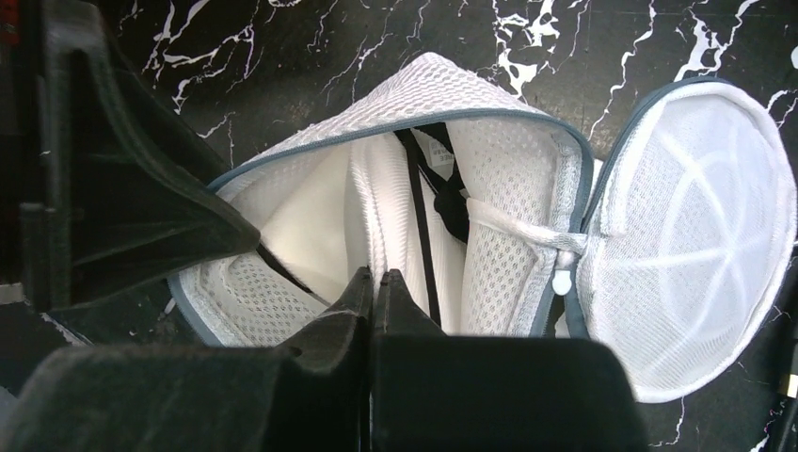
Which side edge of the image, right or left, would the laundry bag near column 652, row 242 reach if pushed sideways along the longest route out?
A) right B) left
B
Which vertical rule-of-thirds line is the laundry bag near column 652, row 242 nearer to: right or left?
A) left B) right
B
